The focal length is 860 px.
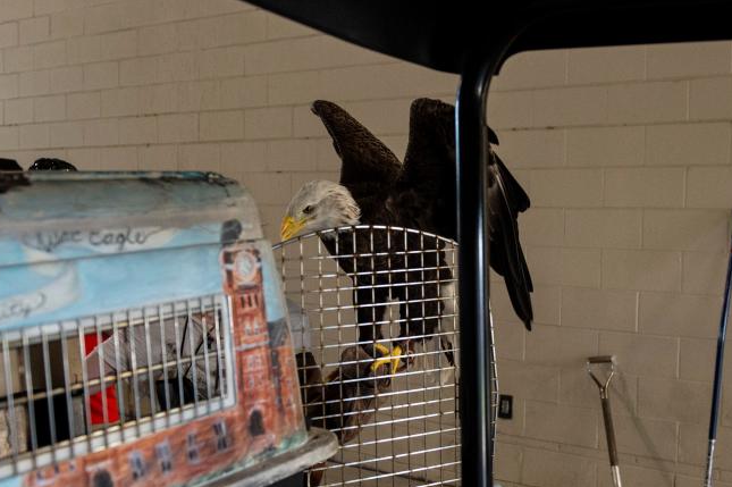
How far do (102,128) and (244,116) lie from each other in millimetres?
1101

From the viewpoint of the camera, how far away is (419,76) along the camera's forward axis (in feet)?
12.4

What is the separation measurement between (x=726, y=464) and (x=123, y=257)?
2.97 meters

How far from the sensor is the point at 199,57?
15.0ft

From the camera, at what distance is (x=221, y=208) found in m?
0.84

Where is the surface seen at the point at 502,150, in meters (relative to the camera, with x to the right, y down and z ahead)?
(0.57, -0.39, 3.62)

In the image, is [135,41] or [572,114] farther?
[135,41]

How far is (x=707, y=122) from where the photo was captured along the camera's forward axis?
3110 mm

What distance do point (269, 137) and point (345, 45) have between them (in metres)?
0.62

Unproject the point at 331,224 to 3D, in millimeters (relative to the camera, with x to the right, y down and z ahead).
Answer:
(-105, -59, 2704)

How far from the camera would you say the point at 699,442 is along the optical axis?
3187 mm

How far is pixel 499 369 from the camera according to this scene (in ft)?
12.1

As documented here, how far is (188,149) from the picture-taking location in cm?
471

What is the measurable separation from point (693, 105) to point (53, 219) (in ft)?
9.45

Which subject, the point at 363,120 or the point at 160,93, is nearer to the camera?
the point at 363,120

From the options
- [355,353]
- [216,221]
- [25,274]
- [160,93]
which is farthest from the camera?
[160,93]

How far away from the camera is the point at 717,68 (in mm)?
3074

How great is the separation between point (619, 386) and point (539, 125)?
1.10 meters

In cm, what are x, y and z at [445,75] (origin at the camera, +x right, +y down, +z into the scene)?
(34, -72, 372)

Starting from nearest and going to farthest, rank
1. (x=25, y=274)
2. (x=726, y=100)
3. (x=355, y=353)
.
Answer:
(x=25, y=274), (x=355, y=353), (x=726, y=100)

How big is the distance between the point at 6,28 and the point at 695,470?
4703 millimetres

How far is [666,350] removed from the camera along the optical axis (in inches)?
127

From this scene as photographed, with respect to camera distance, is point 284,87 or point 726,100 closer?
point 726,100
